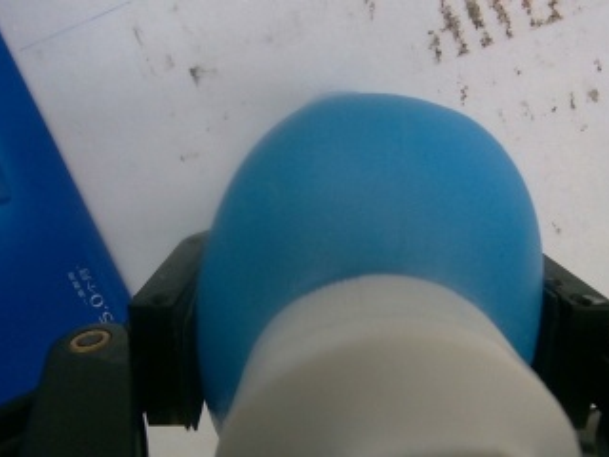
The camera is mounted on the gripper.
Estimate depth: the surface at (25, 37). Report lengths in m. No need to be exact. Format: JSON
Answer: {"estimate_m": 0.20}
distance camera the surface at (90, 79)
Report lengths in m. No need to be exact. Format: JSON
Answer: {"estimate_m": 0.21}
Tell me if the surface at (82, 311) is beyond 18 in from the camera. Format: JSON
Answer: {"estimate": false}
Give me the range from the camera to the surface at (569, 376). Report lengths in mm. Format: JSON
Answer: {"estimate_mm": 75}
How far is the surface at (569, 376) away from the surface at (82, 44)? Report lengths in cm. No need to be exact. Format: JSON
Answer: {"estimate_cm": 23}
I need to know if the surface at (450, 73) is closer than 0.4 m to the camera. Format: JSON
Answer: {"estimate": true}
